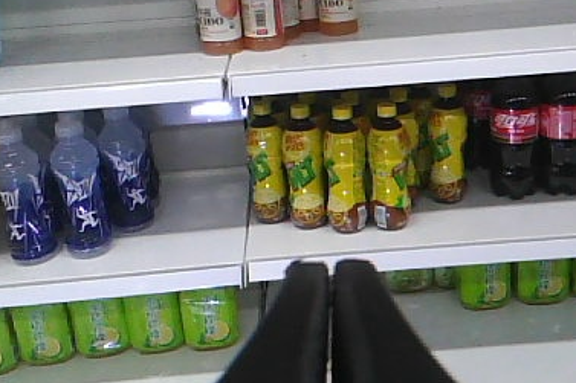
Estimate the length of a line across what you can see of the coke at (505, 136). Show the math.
Physical span ~ 7.1 cm
Endpoints: (490, 136), (534, 138)
Span in pixels = sqrt((534 - 490)**2 + (138 - 136)**2) = 44 px
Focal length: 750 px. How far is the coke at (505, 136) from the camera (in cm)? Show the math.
Distance = focal length * physical span / span in pixels = 750 * 7.1 / 44 = 121.0 cm
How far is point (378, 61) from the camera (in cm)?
105.7
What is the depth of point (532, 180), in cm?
127.0
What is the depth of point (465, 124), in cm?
124.1
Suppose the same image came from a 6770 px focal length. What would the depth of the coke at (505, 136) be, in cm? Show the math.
Distance = focal length * physical span / span in pixels = 6770 * 7.1 / 44 = 1092.4 cm
